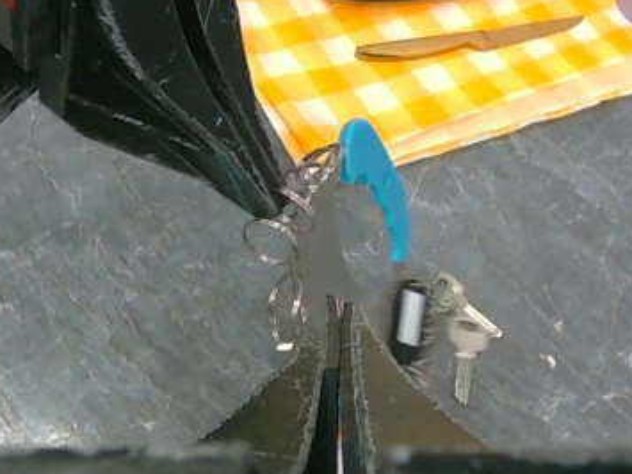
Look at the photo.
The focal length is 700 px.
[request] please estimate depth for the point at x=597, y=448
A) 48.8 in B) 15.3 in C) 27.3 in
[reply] B)
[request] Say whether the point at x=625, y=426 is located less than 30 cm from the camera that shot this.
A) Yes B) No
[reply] B)
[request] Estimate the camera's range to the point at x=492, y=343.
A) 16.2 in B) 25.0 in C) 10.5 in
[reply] A)
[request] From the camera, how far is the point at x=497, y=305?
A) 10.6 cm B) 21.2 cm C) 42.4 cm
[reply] C)
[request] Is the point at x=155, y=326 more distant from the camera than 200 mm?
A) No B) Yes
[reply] B)
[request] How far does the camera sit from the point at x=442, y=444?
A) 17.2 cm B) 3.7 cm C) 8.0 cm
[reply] C)
